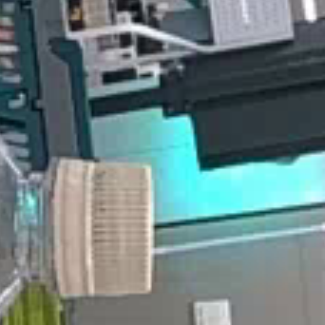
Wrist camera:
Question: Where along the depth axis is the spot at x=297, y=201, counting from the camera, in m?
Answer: 2.329

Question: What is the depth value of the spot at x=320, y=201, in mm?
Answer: 2327

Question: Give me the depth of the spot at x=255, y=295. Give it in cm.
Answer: 221.8

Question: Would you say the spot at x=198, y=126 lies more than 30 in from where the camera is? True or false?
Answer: true

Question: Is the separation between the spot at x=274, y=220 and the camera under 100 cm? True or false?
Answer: false

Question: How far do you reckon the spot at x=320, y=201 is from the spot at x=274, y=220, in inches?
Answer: 7.4

